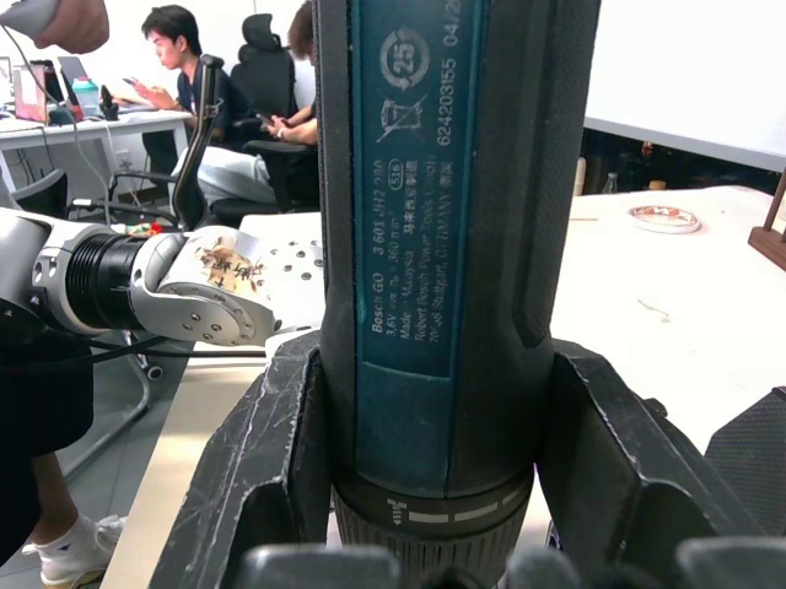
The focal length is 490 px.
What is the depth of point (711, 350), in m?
0.363
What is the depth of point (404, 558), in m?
0.077
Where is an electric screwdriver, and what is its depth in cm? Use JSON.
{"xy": [451, 115], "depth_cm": 5.7}
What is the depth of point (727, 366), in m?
0.345
